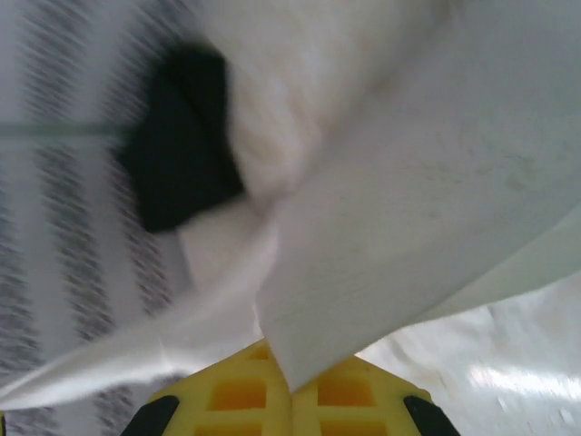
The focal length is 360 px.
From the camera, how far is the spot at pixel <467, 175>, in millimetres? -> 274
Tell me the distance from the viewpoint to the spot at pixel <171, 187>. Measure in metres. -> 0.632
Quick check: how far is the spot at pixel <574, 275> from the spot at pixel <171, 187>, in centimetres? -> 57.0
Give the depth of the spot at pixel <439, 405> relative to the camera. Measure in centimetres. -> 36.2
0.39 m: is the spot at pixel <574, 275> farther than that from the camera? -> Nope.
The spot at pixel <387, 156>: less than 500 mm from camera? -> Yep.
